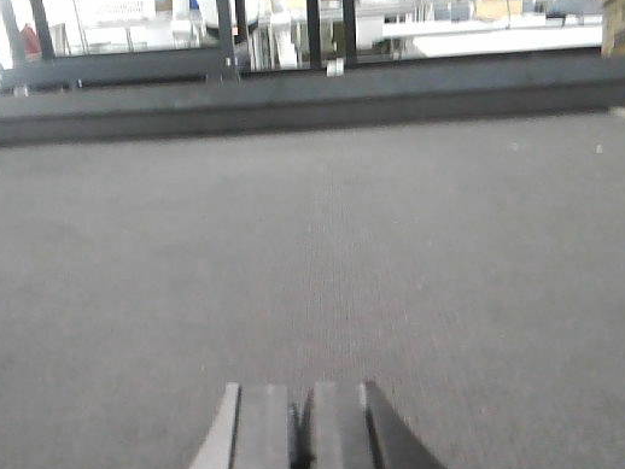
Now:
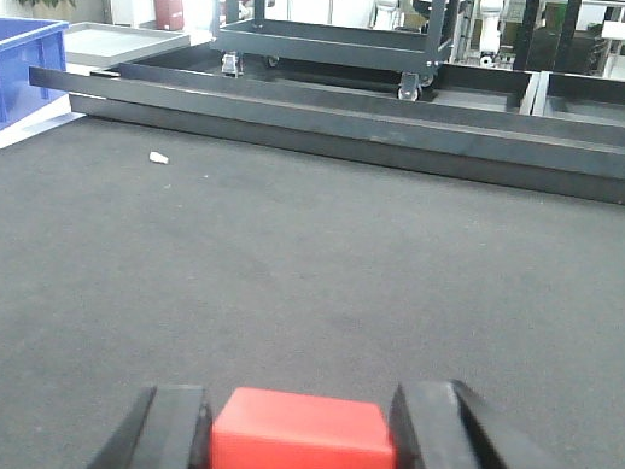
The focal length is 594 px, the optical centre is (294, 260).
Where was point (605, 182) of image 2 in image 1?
[404, 101]
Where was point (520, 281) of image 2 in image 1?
[346, 184]
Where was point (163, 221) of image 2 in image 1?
out of view
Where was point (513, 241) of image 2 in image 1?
[333, 160]
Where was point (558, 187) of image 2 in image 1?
[365, 116]
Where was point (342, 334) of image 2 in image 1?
[168, 260]
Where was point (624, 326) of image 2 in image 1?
[448, 193]
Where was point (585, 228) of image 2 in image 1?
[397, 139]
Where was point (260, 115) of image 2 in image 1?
[49, 108]
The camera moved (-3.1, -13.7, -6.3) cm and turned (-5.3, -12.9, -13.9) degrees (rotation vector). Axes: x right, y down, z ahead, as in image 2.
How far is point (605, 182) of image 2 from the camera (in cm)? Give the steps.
In image 1: (404, 101)
Lens distortion: small
With the camera's turn undone = (404, 101) rotated by (5.3, 12.9, 13.9) degrees = (603, 78)
Disparity in y = 78 - 182 = -104 px
Pixels from centre = 78 - 260 = -182 px
Depth = (focal length × move down - pixels from centre × move ahead) / disparity = (594 × (-13.7) - (-182) × (-6.3)) / (-104) = (-8137.8 - 1146.6) / (-104) = -9284.4 / (-104) = 89.3 cm
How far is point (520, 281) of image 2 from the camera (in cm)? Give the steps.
In image 1: (346, 184)
Lens distortion: small
With the camera's turn undone = (346, 184) rotated by (5.3, 12.9, 13.9) degrees = (512, 155)
Disparity in y = 155 - 281 = -126 px
Pixels from centre = 155 - 260 = -105 px
Depth = (focal length × move down - pixels from centre × move ahead) / disparity = (594 × (-13.7) - (-105) × (-6.3)) / (-126) = (-8137.8 - 661.5) / (-126) = -8799.3 / (-126) = 69.8 cm
